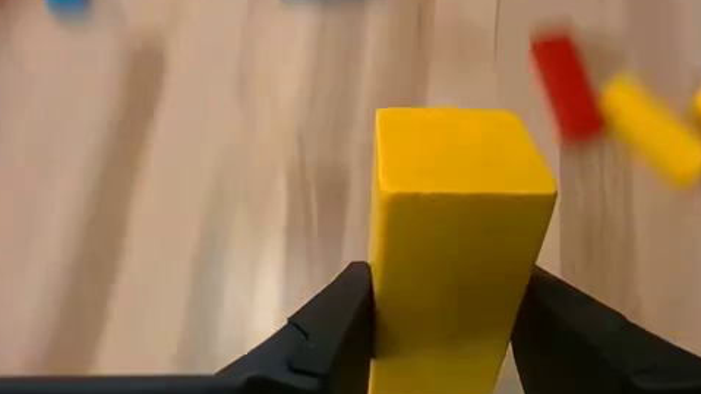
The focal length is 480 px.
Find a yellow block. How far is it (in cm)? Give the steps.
Position in the image: (454, 249)
Opposite edges: (371, 253), (536, 258)
Span in pixels = sqrt((536 - 371)^2 + (258 - 253)^2) = 165 px
True span ≈ 2.9 cm
Depth = focal length * true span / span in pixels = 480 * 2.9 / 165 = 8.4 cm
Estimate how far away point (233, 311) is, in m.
0.273
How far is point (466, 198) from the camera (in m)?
0.075
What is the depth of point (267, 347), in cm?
6.4
